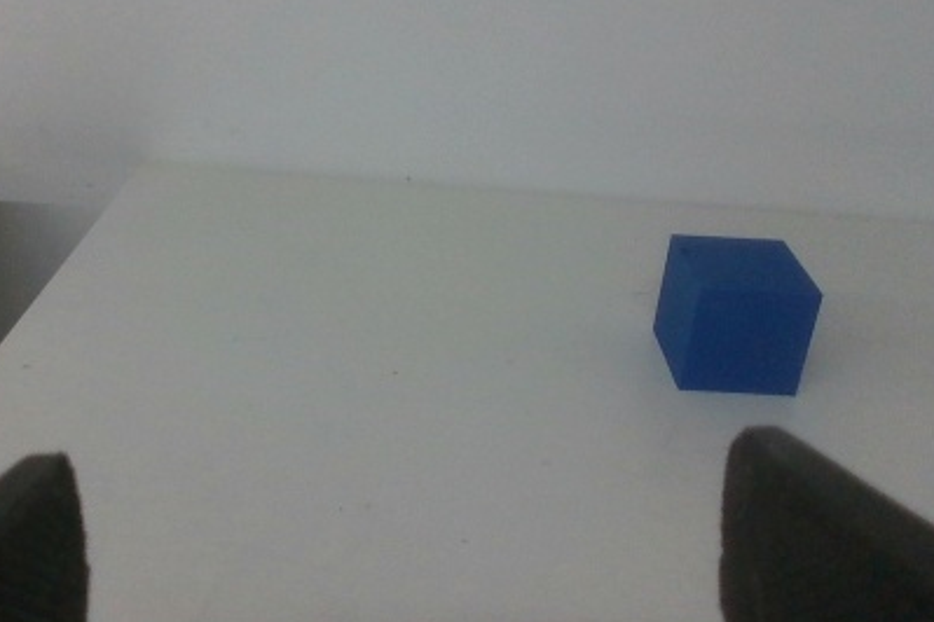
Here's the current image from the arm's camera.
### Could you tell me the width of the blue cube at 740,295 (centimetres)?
6.8 centimetres

